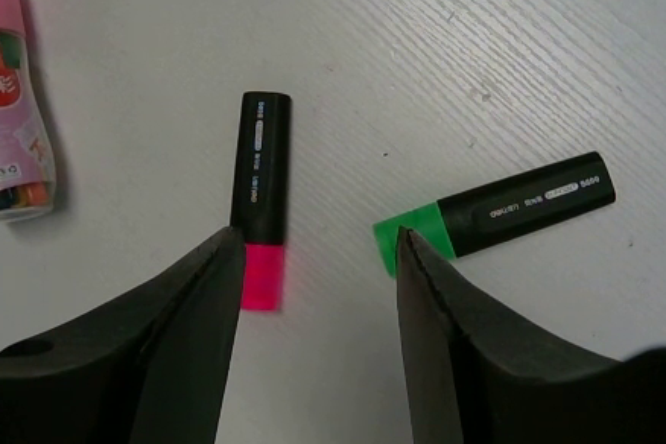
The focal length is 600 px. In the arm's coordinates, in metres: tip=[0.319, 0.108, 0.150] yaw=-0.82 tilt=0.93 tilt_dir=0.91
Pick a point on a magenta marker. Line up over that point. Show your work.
Magenta marker: pixel (260, 192)
Going straight down, the gripper lands at: (389, 222)
Gap right in the picture ~ -0.061 m
Gap up in the picture ~ 0.013 m
Picture right, in the arm's axes = (cos(yaw), sin(yaw)) = (cos(-0.82), sin(-0.82)) = (0.682, -0.731)
Picture up, in the arm's axes = (-sin(yaw), cos(yaw)) = (0.731, 0.682)
Move = gap right * picture right + gap up * picture up = -0.061 * (0.682, -0.731) + 0.013 * (0.731, 0.682) = (-0.032, 0.053) m
Target = tip + move = (0.319, 0.108) + (-0.032, 0.053) = (0.287, 0.161) m
Length of the move = sqrt((-0.032)**2 + 0.053**2) = 0.062 m
Lined up before the move (within 0.02 m)? 0.062 >= 0.02, so no
